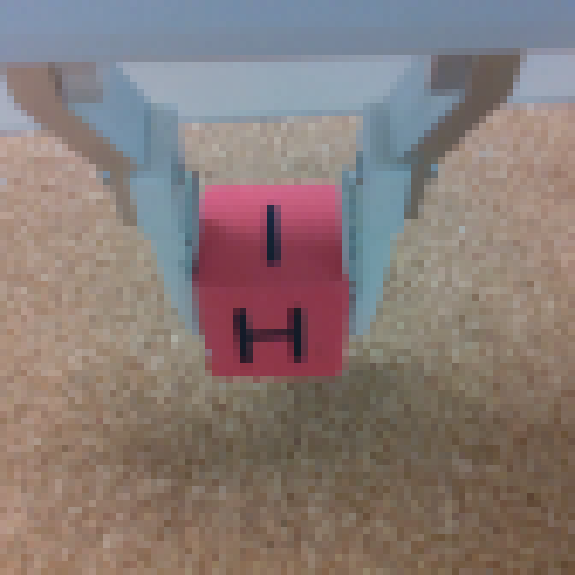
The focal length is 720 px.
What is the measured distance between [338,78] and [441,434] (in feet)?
0.643

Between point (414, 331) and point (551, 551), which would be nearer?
point (551, 551)

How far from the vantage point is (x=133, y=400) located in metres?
0.236

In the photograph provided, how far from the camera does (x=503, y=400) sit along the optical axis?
0.230 m

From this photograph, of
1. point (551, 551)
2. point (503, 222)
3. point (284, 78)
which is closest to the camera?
point (551, 551)

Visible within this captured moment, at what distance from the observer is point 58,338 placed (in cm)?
25.7

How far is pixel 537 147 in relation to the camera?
0.330 m

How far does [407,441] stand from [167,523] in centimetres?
7.5

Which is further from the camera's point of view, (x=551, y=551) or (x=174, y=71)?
(x=174, y=71)

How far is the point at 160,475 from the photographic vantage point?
0.707 feet

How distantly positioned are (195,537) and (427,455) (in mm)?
72

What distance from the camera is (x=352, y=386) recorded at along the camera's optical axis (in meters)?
0.236

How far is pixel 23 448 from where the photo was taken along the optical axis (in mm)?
224

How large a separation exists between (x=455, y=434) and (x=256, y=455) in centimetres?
6.1

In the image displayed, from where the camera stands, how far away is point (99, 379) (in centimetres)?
24.2

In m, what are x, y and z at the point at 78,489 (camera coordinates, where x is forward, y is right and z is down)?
(0.214, -0.063, 0.059)

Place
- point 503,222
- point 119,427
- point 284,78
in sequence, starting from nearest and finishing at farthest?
point 119,427 → point 503,222 → point 284,78

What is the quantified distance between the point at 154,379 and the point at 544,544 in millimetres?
129

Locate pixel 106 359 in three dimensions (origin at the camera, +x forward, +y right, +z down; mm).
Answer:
(249, -65, 24)

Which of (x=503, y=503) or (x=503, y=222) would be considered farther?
(x=503, y=222)

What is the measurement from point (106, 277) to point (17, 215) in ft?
0.200

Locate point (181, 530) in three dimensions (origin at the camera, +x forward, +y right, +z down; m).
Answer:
(0.203, -0.032, 0.068)

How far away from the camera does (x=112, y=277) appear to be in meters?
0.278
